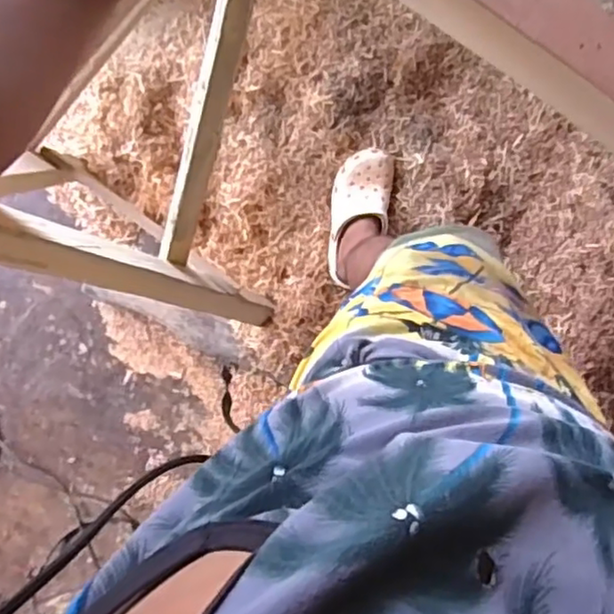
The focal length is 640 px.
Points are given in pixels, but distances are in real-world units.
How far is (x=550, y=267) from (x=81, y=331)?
1090mm

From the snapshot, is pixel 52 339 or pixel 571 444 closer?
pixel 571 444

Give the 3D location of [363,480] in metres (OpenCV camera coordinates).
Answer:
(0.022, 0.060, 0.225)

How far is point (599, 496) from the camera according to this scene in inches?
11.72

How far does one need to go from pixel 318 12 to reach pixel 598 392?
1074mm

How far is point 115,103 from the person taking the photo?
148.5cm

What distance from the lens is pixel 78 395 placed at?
1608mm

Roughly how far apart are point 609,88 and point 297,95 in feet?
3.401

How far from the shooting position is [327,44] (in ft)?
4.575

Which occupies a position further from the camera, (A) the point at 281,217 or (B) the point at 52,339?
(B) the point at 52,339

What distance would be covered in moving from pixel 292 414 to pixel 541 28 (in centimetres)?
34.6

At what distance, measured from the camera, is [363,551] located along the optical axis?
18.1cm

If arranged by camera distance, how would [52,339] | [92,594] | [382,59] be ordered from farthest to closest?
[52,339]
[382,59]
[92,594]

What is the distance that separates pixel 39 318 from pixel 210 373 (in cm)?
41.8

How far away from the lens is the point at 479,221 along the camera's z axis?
1.387 m

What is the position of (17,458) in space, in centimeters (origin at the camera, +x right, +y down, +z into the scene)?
(-65.4, 34.6, 163.8)

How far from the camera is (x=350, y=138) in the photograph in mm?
1400

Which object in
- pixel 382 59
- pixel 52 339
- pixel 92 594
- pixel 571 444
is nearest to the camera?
pixel 92 594

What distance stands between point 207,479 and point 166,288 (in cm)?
74.9

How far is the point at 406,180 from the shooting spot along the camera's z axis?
139.3 centimetres

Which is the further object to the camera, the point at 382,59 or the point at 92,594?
the point at 382,59

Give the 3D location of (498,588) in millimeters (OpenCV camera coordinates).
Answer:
(74, 105, 236)

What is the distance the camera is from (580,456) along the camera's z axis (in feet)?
1.059
